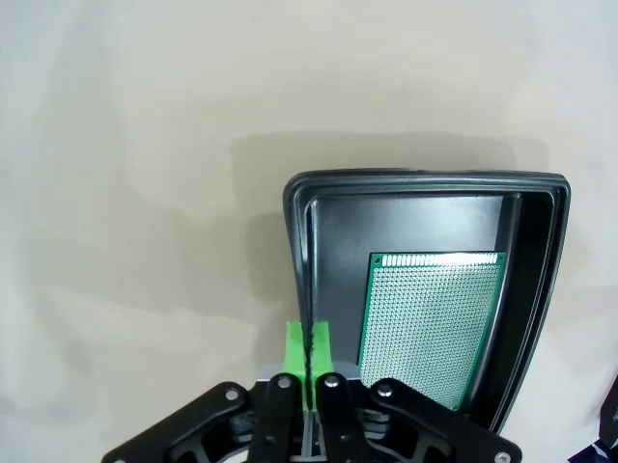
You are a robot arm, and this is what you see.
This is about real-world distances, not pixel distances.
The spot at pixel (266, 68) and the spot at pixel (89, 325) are 0.161 m apart.
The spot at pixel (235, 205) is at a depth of 0.151 m.
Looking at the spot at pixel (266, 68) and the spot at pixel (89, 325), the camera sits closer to the spot at pixel (266, 68).
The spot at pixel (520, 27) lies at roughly 0.136 m from the camera.
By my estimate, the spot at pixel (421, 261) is 0.164 m from the camera.
